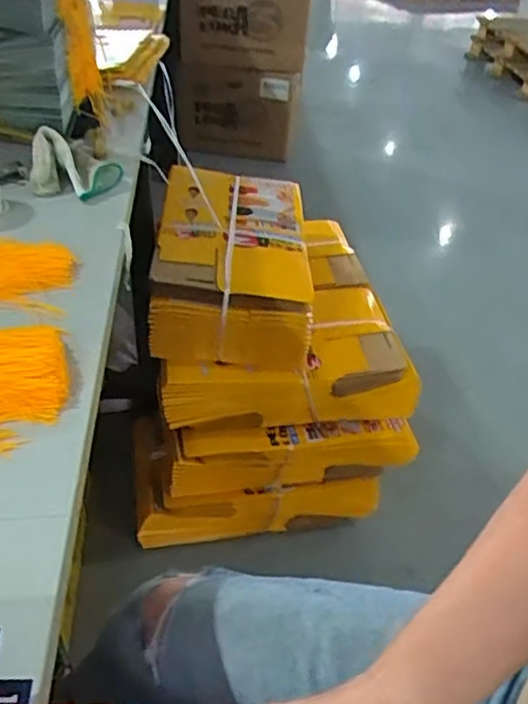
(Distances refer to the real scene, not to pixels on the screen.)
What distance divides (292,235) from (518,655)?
3.112 feet

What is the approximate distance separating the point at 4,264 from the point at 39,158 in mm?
200

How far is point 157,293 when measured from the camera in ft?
3.387

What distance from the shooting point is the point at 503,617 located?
0.339 m

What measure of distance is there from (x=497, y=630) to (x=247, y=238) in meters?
0.911

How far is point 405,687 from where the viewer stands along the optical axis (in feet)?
1.023

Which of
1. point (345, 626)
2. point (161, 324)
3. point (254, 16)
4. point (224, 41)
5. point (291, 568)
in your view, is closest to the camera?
point (345, 626)

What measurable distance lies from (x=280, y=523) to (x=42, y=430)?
2.723 feet

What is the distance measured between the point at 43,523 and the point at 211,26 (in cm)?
219.5

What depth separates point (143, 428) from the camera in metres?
1.348

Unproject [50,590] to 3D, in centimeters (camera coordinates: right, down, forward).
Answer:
(-13.2, 14.7, 40.5)

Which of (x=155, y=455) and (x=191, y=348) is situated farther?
(x=155, y=455)

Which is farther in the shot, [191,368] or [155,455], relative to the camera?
[155,455]

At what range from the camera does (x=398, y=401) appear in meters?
1.158

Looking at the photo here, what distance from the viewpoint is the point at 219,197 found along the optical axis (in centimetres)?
127.9

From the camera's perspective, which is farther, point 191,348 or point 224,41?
point 224,41

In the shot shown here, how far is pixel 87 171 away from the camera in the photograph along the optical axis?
0.828 metres

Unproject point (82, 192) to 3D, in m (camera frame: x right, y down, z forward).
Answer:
(-0.216, -0.189, 0.789)

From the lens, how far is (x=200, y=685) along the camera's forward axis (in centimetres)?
50.1

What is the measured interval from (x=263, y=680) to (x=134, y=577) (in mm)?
815

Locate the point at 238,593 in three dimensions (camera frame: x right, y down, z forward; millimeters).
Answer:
(-21, 196, 534)

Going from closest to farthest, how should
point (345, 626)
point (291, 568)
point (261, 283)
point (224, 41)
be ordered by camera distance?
1. point (345, 626)
2. point (261, 283)
3. point (291, 568)
4. point (224, 41)

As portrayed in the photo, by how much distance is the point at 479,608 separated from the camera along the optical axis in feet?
1.110
